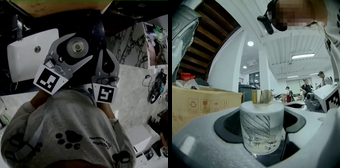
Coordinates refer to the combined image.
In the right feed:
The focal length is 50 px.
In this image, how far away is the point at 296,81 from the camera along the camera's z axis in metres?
4.471

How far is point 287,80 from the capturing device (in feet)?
16.200

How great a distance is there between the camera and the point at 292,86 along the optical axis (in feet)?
15.123

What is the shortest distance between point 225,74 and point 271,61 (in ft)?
8.501

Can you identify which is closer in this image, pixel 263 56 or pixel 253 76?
pixel 263 56

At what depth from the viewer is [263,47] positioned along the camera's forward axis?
141.7cm

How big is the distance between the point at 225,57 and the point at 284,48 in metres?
2.154

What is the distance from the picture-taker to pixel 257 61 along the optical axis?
576.0 centimetres

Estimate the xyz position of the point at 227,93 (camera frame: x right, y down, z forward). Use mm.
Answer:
(-185, 61, 293)

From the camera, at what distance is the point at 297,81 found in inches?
172.82

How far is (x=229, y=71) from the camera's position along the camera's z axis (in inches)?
27.13

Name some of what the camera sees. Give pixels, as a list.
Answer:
- cardboard box [200, 105]

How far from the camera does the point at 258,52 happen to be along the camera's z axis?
4384 mm

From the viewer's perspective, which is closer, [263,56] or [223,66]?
[223,66]

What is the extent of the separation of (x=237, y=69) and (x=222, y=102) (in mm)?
519

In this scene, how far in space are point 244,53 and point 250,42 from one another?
138.0 cm

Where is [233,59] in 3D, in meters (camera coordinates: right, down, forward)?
(-0.356, -0.379, 0.703)
